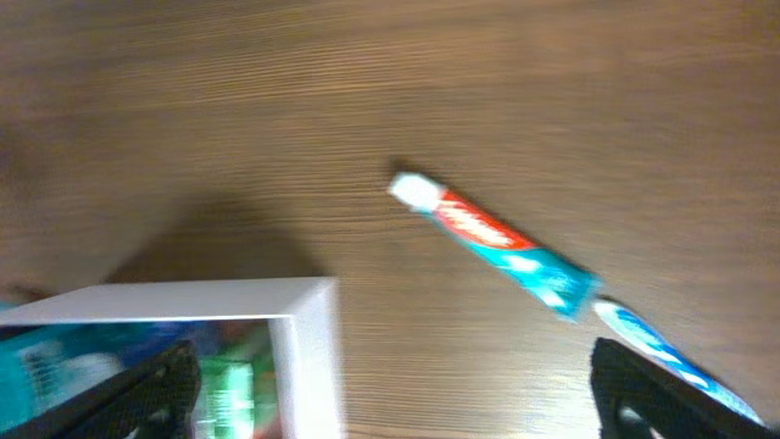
Starting from the middle of the photo, should the arm slide right or left to avoid the toothpaste tube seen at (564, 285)? Left.
If the camera had to face away from the toothpaste tube, which way would it rotate, right or left? Left.
